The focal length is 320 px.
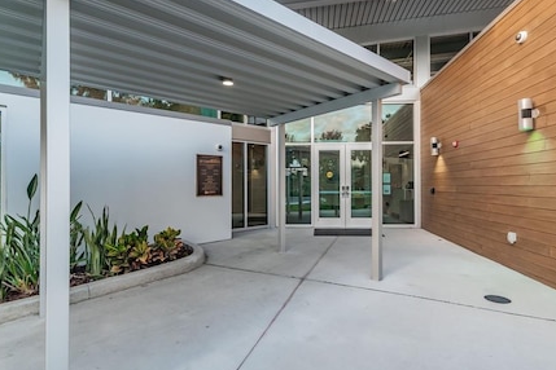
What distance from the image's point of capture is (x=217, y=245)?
6640 mm

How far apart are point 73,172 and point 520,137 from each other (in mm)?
6649

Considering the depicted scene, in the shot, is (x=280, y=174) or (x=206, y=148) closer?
(x=280, y=174)

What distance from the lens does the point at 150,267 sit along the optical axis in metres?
4.42

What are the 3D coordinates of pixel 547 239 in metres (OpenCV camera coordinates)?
(3.29, 0.67, 3.68)

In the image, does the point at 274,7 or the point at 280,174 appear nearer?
the point at 274,7

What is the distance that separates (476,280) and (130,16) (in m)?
4.76

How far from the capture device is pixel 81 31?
2.79m

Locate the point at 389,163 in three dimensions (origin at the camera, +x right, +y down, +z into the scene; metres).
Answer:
(3.15, -0.61, 8.68)

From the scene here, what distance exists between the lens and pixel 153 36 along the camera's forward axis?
285 cm

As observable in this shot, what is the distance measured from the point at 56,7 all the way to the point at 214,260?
419 cm

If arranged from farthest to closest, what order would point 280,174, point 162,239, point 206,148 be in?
point 206,148 > point 280,174 > point 162,239

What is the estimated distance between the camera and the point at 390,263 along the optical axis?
4.95 metres

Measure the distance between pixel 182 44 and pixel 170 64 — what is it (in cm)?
57

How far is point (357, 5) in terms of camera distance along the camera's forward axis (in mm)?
7675

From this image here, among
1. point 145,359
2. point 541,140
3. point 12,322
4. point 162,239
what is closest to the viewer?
point 145,359

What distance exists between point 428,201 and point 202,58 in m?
6.52

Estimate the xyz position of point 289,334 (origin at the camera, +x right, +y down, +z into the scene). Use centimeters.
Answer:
(11, 126, 270)

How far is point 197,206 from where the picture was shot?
22.2ft

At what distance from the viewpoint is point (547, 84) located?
3616mm

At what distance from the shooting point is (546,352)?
2.30 m

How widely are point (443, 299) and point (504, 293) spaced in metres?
0.81
